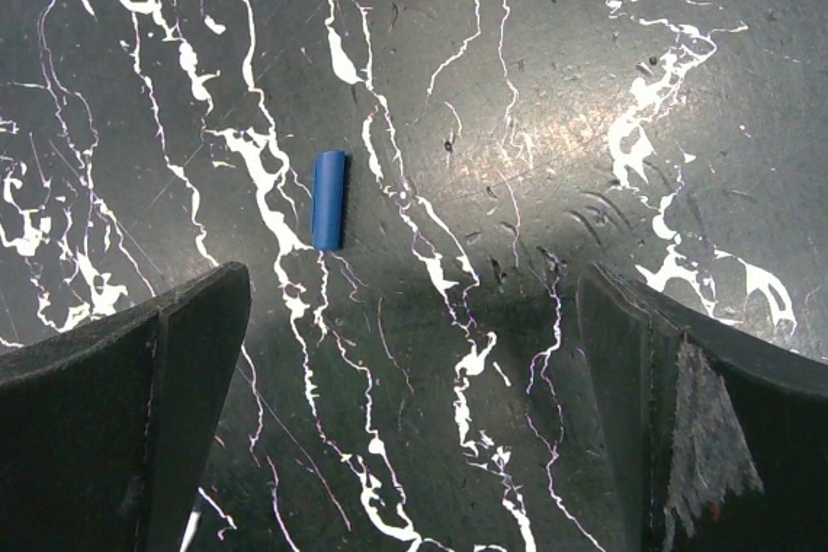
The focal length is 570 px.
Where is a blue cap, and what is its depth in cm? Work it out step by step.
Pixel: (329, 201)
Edges: (325, 250), (330, 152)
Apparent span = sqrt((330 - 325)^2 + (250 - 152)^2) = 98 px
True span ≈ 4.1 cm
Distance from the camera = focal length * true span / apparent span = 570 * 4.1 / 98 = 23.8 cm
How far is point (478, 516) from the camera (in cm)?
23.5
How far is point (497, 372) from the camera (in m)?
0.233
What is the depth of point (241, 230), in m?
0.256
